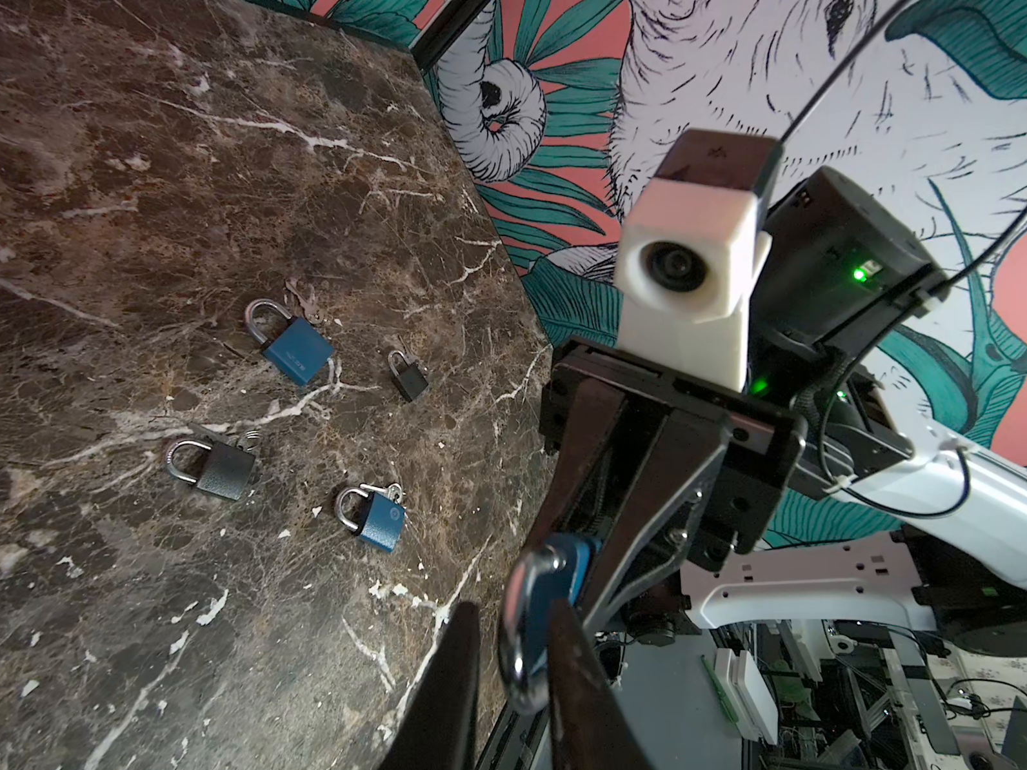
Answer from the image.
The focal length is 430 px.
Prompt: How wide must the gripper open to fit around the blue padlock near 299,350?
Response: 1.6 inches

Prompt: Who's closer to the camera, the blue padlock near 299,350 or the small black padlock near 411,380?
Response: The blue padlock

